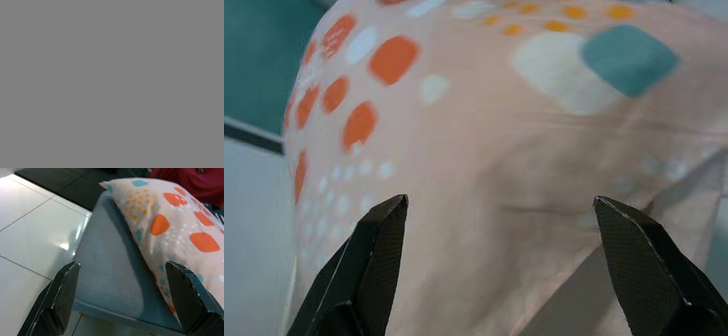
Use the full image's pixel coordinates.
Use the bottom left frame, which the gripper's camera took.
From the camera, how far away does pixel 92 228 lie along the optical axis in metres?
0.54

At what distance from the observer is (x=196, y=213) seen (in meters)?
0.45

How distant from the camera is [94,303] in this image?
0.38 metres

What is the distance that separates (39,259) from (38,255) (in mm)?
23

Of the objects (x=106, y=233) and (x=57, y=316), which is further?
(x=106, y=233)

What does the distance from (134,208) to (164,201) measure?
0.337ft

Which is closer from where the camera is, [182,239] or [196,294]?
[196,294]

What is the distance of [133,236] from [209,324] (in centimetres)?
44.7

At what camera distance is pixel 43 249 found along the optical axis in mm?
862

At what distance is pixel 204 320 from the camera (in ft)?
0.23

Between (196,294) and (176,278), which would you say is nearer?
(196,294)

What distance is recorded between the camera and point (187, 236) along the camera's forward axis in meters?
0.39

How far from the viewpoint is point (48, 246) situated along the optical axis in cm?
88.4

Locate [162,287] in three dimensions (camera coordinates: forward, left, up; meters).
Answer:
(0.387, -0.132, -0.097)

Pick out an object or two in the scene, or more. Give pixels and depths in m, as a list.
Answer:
- pillow (175, 224): 0.419 m

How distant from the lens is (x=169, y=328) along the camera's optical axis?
37.6 centimetres

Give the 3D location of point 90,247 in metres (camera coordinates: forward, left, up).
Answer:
(0.467, 0.075, 0.010)

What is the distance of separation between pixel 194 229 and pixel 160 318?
0.851 feet
